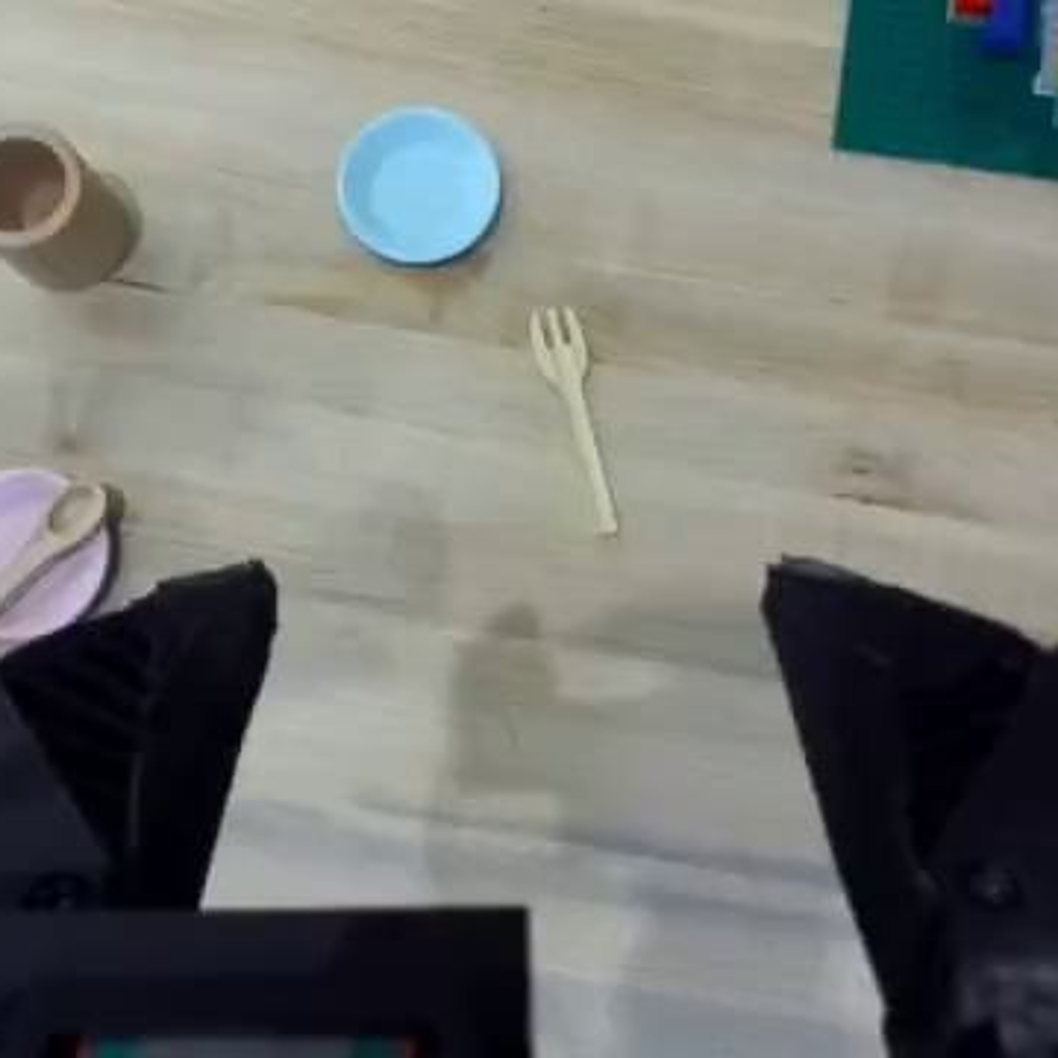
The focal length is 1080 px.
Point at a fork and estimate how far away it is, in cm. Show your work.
Location: (574, 415)
Edges: (549, 309), (605, 532)
Size in pixels = √((605 − 549)² + (532 − 309)²) = 230 px
Physical size ≈ 11.1 cm
Distance = focal length × physical size / size in pixels = 1080 × 11.1 / 230 = 52.1 cm
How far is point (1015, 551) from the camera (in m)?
0.510
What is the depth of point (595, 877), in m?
0.490
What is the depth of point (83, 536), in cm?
49.1
